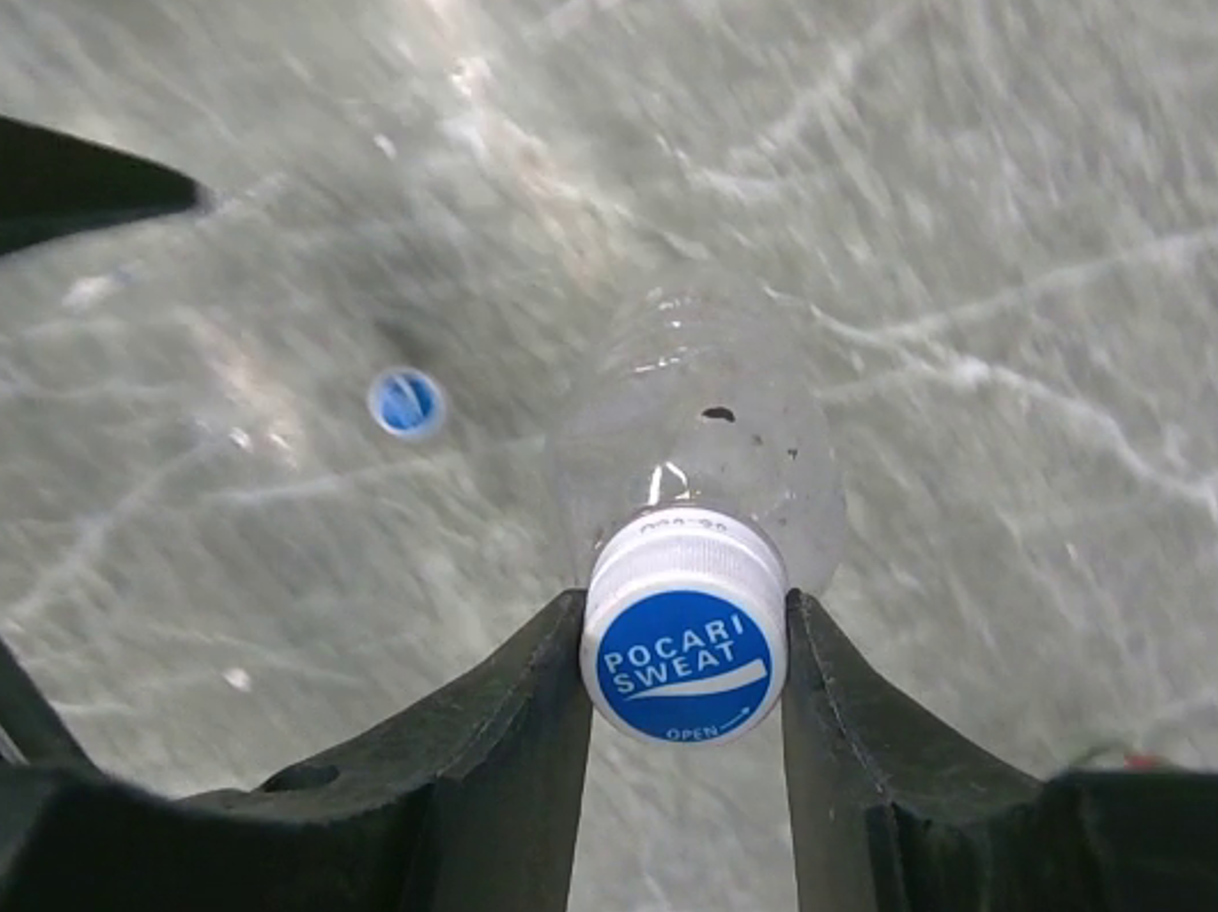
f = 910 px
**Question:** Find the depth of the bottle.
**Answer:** The depth is 13.0 cm.

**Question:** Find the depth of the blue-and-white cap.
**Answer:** The depth is 12.7 cm.

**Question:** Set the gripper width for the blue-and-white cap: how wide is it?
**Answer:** Approximately 2.8 cm.

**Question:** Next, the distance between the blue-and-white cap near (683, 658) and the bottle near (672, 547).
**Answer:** roughly 1.6 cm

